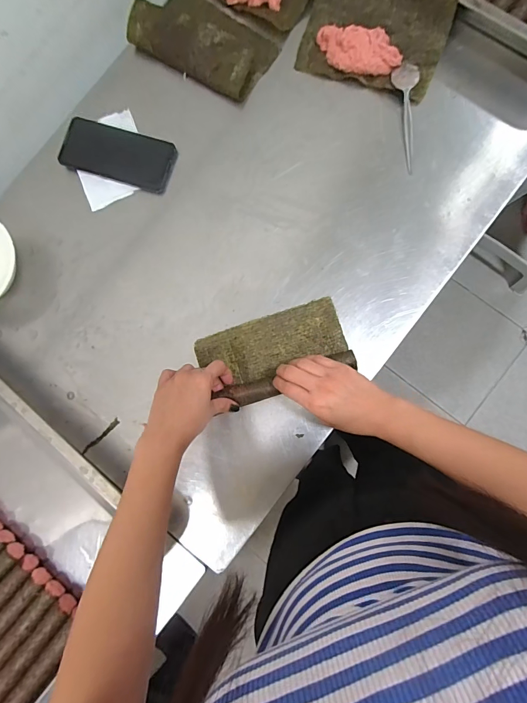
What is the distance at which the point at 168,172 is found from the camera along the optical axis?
21.28 inches

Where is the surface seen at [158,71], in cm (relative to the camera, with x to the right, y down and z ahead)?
(-15.9, -42.7, 55.8)

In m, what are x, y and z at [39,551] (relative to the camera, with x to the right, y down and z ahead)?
(-0.305, 0.273, 0.499)

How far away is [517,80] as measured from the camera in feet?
1.660

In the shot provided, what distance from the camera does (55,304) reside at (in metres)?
0.534

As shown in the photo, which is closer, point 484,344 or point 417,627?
point 417,627

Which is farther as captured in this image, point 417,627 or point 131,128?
point 131,128

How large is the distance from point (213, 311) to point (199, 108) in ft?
1.015

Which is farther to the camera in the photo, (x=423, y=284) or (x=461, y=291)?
(x=461, y=291)

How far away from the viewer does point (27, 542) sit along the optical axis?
499mm

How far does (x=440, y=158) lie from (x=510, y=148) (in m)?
0.091

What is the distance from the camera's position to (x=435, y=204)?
490 millimetres

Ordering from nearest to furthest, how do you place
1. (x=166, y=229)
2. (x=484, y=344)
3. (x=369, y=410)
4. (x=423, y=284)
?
(x=369, y=410) → (x=423, y=284) → (x=166, y=229) → (x=484, y=344)

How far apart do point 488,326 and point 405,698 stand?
1.312m

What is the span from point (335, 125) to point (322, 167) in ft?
0.219

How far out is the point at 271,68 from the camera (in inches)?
21.18

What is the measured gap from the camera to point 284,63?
1.758ft

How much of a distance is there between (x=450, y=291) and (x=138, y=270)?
1.077 metres

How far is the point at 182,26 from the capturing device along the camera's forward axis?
51.4cm

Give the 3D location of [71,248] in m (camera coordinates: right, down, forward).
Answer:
(-0.280, -0.150, 0.538)

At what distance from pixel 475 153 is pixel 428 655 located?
57.4 centimetres

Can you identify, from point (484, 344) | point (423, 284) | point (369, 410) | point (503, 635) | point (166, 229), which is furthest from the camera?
point (484, 344)

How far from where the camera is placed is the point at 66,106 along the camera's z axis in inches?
23.16
